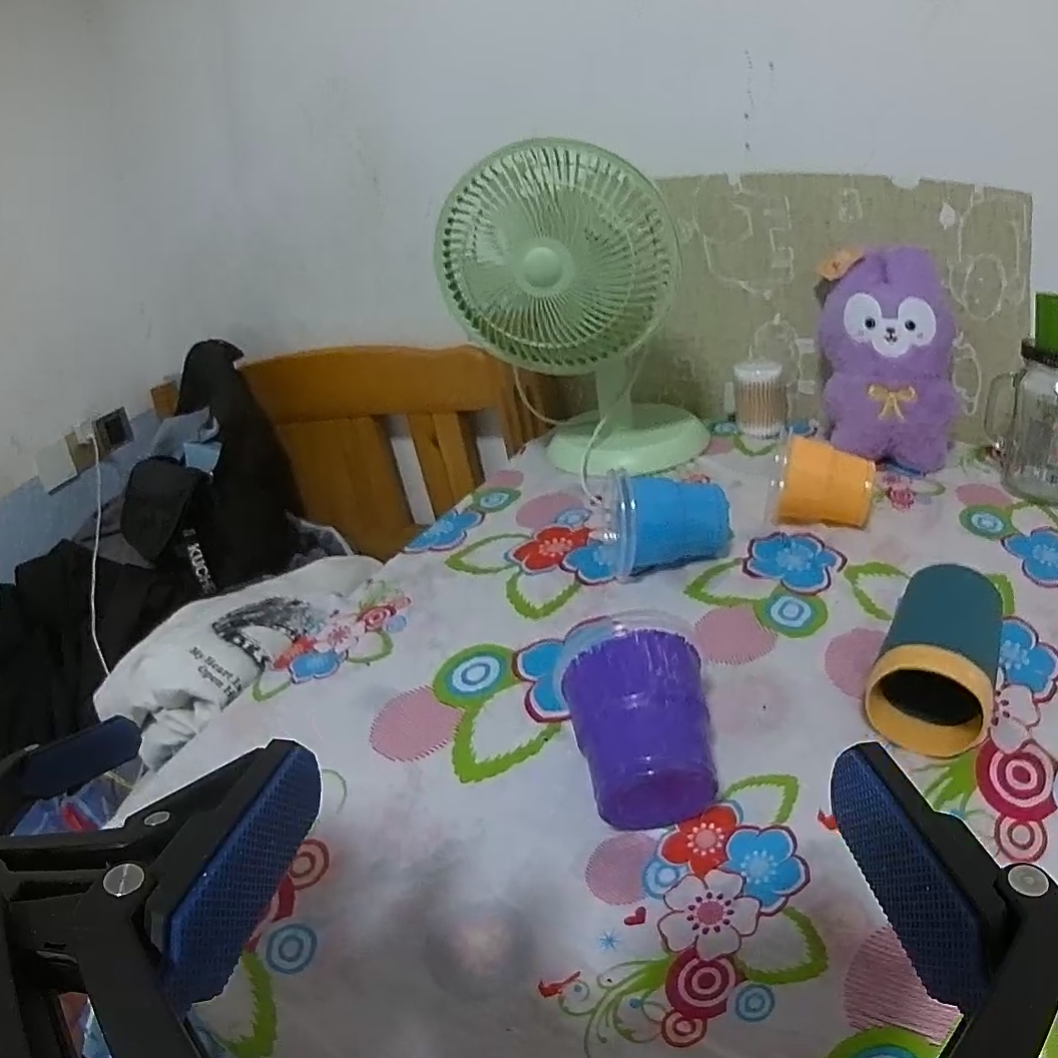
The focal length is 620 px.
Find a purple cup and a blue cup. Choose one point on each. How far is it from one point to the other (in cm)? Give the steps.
Purple cup: pixel (631, 669), depth ≈ 26.6 cm
Blue cup: pixel (659, 520), depth ≈ 41.2 cm
Difference in the image plane ≈ 8.3 cm
Depth difference = 41.2 − 26.6 = 14.6 cm
Distance = √(difference in the image plane² + depth difference²) = √(8.3² + 14.6²) = 16.8 cm
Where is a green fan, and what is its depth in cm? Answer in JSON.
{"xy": [554, 239], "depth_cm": 45.0}
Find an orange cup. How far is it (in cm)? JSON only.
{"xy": [821, 484], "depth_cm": 43.4}
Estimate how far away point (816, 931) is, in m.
0.20
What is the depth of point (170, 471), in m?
0.85
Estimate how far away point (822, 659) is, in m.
0.34
